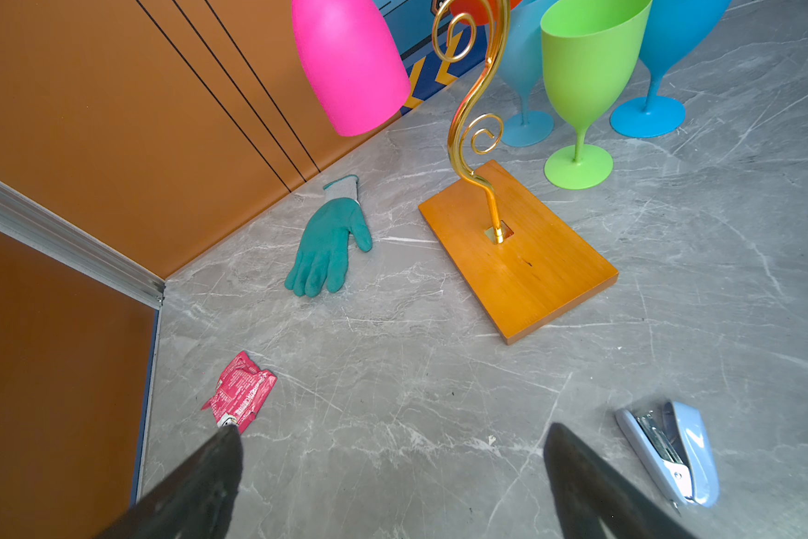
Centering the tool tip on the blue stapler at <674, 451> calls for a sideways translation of 19.5cm right.
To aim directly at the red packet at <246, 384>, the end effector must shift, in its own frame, down.
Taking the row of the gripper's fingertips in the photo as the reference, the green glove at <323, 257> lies above it.
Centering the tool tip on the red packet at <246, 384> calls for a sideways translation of 18.2cm left.
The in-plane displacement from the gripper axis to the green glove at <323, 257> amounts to 9.8cm left and 10.7cm down.
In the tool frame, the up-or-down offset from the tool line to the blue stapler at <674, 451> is 11.6cm down.
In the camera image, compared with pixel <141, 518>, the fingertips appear higher.
